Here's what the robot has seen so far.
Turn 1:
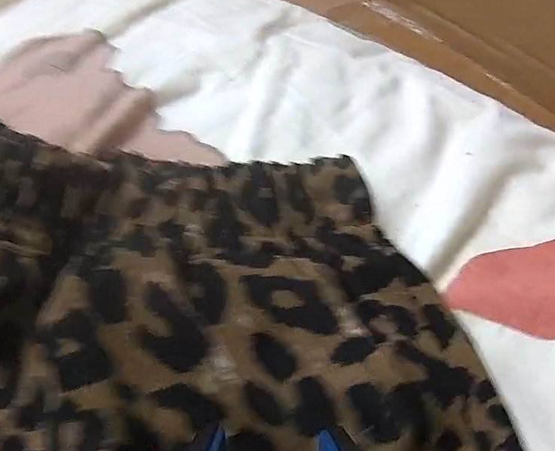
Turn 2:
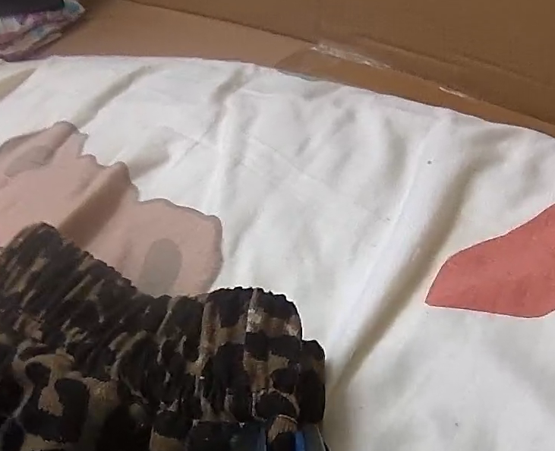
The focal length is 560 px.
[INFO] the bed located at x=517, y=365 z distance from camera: 19 cm
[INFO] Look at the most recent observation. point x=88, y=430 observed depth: 14 cm
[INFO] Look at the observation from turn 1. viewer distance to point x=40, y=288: 18 cm
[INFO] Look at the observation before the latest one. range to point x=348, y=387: 16 cm
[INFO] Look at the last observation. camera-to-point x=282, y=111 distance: 32 cm
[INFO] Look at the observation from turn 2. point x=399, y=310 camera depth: 22 cm
